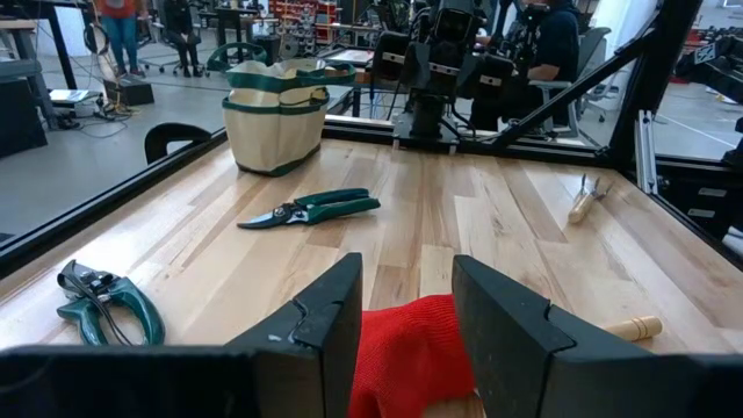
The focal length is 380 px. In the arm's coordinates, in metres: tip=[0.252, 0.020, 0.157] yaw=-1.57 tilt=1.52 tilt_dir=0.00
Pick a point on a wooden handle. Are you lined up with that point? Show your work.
Wooden handle: pixel (643, 326)
Going straight down, the gripper lands: below the picture
Error right in the picture: about 0.224 m
Error up in the picture: about 0.156 m
Picture right, in the arm's axes = (cos(yaw), sin(yaw)) = (cos(-1.57), sin(-1.57)) = (0.001, -1.000)
Picture up, in the arm's axes = (-sin(yaw), cos(yaw)) = (1.000, 0.001)
Move = error right * picture right + error up * picture up = 0.224 * (0.001, -1.000) + 0.156 * (1.000, 0.001) = (0.156, -0.224) m
Target = tip + move = (0.252, 0.020) + (0.156, -0.224) = (0.408, -0.204) m
Distance to move = sqrt(0.156^2 + (-0.224)^2) = 0.273 m
Lined up (within 0.02 m)? 0.273 >= 0.02, so no
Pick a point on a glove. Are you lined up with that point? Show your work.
Glove: pixel (413, 369)
Going straight down, the gripper lands: below the picture
Error right in the picture: about 0.020 m
Error up in the picture: about 0.069 m
Picture right, in the arm's axes = (cos(yaw), sin(yaw)) = (cos(-1.57), sin(-1.57)) = (0.001, -1.000)
Picture up, in the arm's axes = (-sin(yaw), cos(yaw)) = (1.000, 0.001)
Move = error right * picture right + error up * picture up = 0.020 * (0.001, -1.000) + 0.069 * (1.000, 0.001) = (0.069, -0.020) m
Target = tip + move = (0.252, 0.020) + (0.069, -0.020) = (0.321, 0.000) m
Distance to move = sqrt(0.069^2 + (-0.020)^2) = 0.072 m
Lined up (within 0.02 m)? 0.072 >= 0.02, so no
